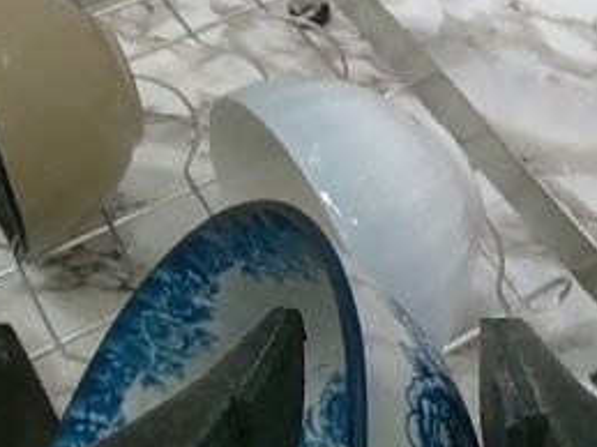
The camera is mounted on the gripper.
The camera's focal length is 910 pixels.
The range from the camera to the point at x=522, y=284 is 0.409 meters.
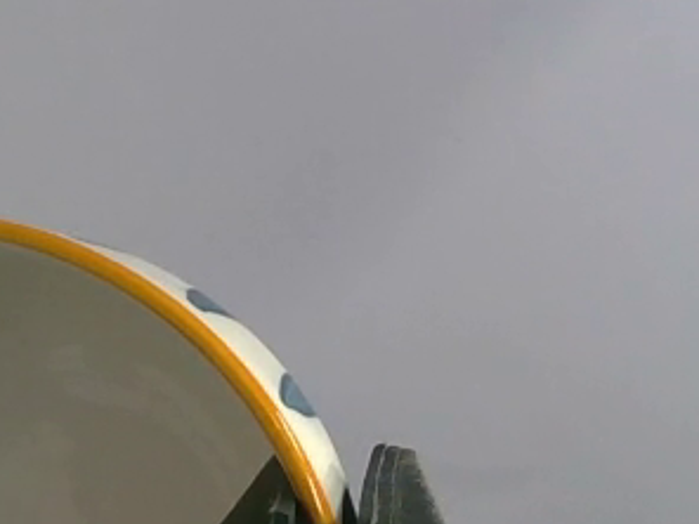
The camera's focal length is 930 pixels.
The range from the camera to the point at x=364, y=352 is 0.728 meters.
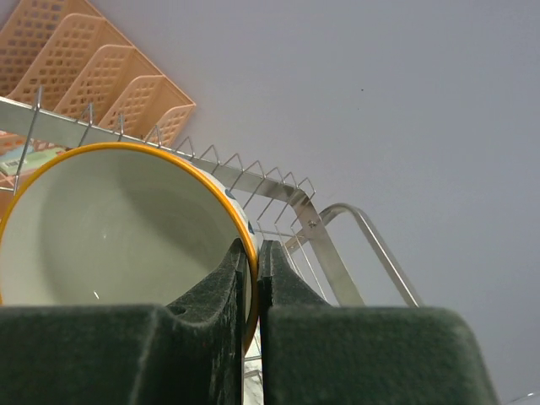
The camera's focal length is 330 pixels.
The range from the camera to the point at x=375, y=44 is 0.505 meters.
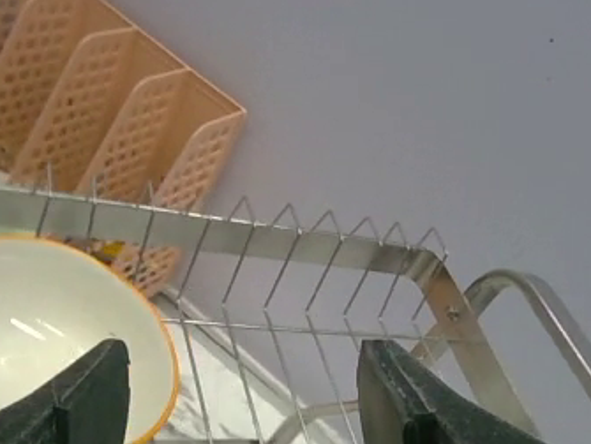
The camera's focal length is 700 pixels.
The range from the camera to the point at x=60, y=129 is 0.776 meters.
